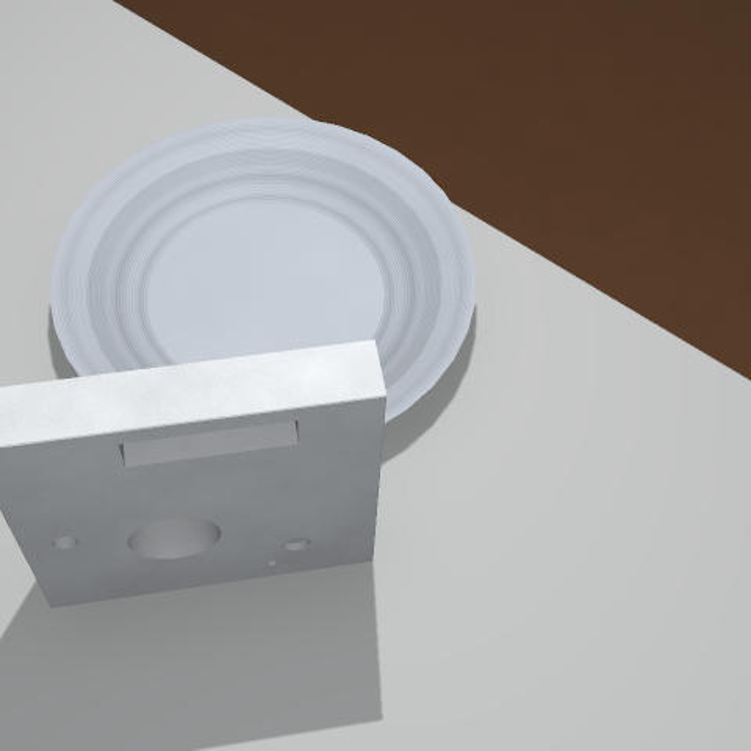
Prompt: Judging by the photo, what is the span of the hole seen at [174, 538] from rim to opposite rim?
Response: 1.5 inches

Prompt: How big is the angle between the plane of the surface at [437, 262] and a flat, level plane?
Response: 27 deg

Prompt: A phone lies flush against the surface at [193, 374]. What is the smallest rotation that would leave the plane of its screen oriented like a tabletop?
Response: 0 deg

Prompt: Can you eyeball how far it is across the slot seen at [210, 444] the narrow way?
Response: 0.7 inches

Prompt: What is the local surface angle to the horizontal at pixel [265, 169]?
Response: 26 deg

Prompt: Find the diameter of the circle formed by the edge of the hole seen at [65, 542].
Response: 0.4 inches

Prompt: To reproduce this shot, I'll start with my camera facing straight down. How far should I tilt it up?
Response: 33 deg

